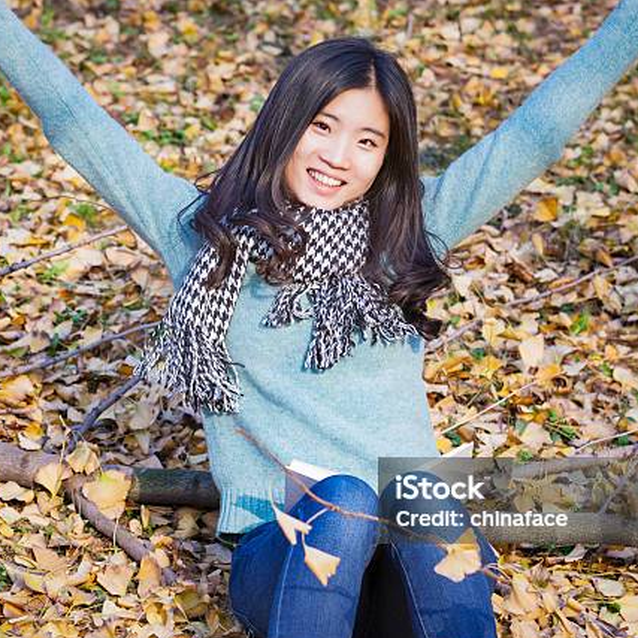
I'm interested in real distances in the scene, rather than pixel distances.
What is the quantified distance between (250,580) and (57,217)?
2613mm

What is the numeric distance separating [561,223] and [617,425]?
133 centimetres

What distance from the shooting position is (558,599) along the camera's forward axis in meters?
3.19

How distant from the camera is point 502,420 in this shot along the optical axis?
12.9 feet

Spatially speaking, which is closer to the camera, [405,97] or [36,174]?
[405,97]

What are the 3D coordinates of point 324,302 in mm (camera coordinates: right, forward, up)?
(15, 2942, 42)

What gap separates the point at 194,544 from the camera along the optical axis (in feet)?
11.2

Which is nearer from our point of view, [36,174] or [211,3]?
[36,174]

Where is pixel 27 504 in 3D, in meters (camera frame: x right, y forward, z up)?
(-0.87, 3.43, -0.56)

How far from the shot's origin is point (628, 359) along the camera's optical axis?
4.24 meters

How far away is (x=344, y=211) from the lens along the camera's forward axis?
3.03 m

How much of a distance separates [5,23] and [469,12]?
443 centimetres

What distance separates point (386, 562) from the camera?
2.74 m

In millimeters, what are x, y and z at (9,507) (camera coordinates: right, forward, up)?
(-922, 3407, -561)

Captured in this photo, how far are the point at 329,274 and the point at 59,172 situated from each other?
2.66 metres

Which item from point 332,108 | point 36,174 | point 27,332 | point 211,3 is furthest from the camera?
point 211,3

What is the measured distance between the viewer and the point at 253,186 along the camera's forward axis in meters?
3.00

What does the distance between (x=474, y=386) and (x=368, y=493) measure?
4.91 ft

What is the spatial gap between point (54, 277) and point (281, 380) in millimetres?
1897

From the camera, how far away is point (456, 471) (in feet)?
10.9

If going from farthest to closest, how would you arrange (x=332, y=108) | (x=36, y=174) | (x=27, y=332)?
(x=36, y=174), (x=27, y=332), (x=332, y=108)

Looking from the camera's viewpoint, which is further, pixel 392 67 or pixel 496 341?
pixel 496 341

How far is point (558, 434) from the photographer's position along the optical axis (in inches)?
152
